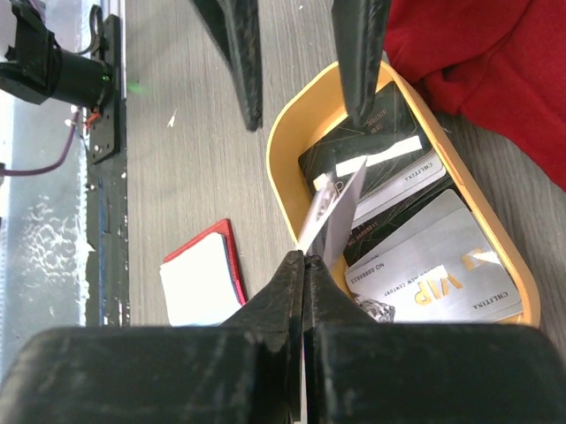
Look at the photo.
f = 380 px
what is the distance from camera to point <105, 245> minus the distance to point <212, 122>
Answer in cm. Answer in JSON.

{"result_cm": 12.2}

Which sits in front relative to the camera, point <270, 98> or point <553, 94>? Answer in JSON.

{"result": "point <553, 94>"}

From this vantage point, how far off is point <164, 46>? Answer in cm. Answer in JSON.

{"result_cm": 45.1}

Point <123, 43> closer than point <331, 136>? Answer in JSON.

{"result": false}

